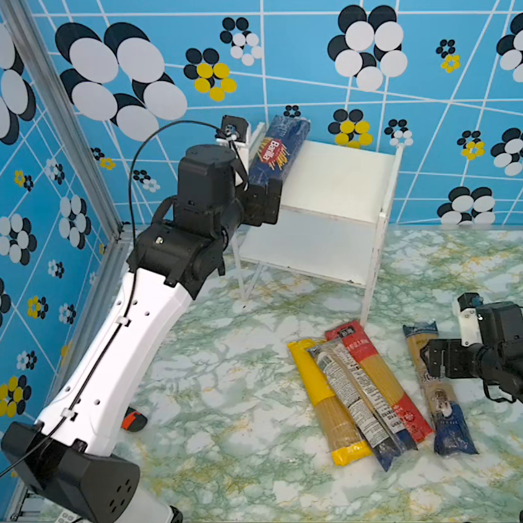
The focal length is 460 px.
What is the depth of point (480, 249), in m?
1.18
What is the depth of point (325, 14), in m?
0.86
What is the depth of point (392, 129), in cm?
104.7
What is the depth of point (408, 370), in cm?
96.2
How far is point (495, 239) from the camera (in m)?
1.20
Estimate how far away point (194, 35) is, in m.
0.89
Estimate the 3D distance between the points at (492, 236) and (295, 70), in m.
0.67
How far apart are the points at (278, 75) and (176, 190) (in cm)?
41.3
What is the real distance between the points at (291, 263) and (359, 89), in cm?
40.2
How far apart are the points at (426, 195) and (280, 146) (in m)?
0.51
